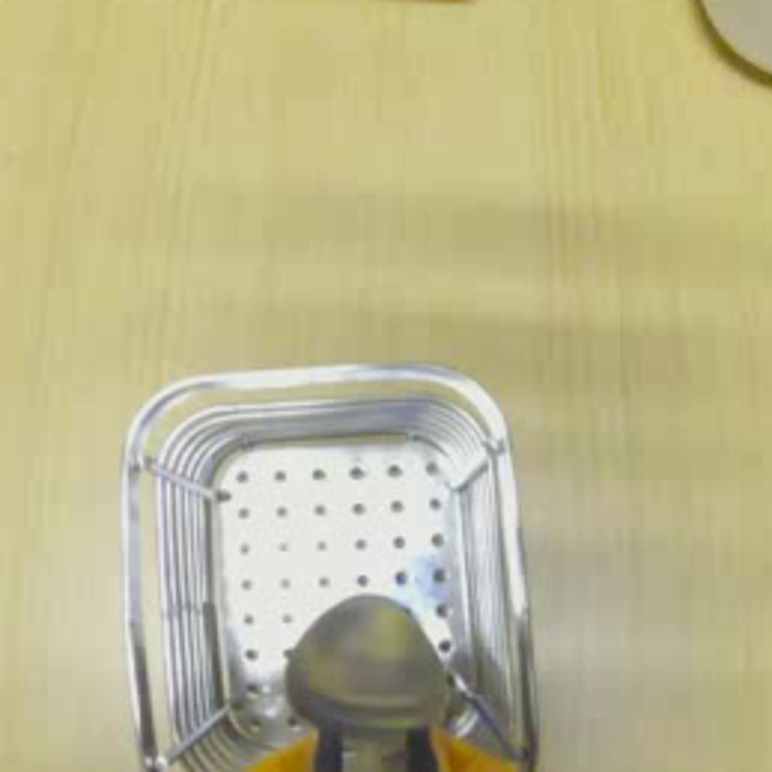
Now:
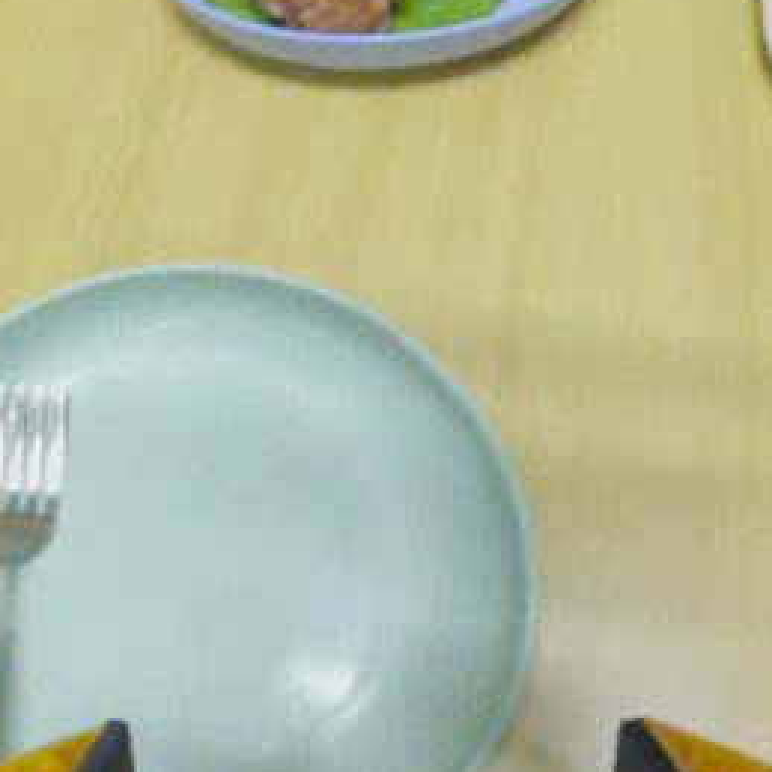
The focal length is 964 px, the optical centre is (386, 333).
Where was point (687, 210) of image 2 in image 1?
[26, 80]
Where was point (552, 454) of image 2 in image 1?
out of view
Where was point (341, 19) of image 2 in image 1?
out of view
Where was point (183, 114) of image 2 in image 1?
out of view
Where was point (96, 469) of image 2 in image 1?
out of view
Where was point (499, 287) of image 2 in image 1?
out of view
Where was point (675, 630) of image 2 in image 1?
out of view
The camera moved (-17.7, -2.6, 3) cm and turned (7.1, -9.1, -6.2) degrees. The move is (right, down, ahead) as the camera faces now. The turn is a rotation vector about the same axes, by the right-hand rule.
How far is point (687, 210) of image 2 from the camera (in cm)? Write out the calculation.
In image 1: (26, 80)
Lens distortion: too large to triangulate
Estimated depth: about 33.0 cm
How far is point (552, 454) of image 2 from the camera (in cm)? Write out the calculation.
In image 1: out of view, so can't triangulate
Estimated depth: about 28.9 cm
